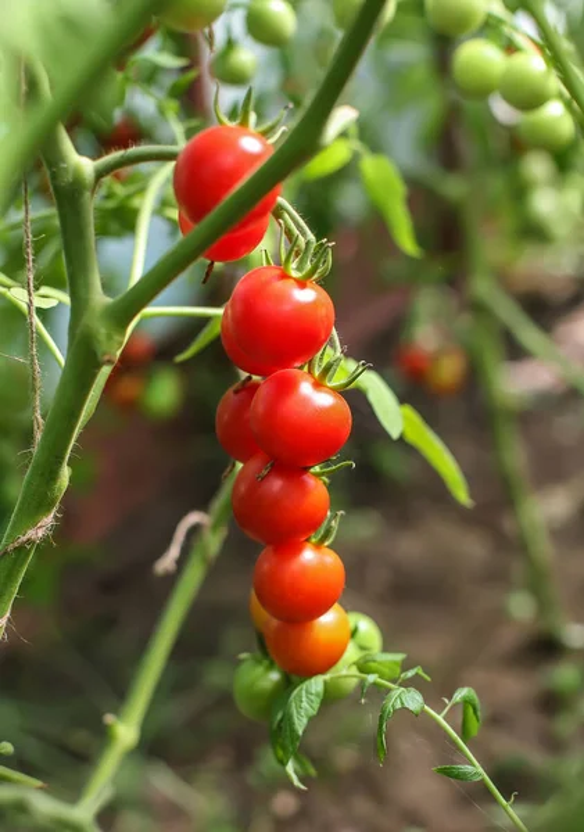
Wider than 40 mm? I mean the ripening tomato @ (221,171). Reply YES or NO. NO
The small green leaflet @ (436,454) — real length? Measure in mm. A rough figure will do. 45 mm
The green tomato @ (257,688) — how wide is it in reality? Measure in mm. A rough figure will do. 23 mm
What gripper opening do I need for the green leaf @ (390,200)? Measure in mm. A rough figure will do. 15 mm
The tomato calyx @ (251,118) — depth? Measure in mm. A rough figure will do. 389 mm
